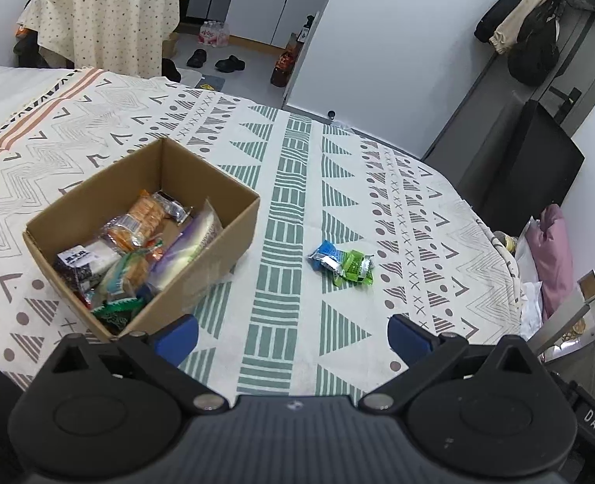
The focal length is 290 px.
the blue packet near 323,253 distance from lens (m): 0.377
brown cardboard box (x, y): 235,236
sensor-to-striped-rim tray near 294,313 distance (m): not in frame
the point at 342,39 distance to camera (m): 1.192
viewer distance to the point at 292,92 (m): 1.466
the green packet near 354,268 depth from viewpoint (m): 0.386
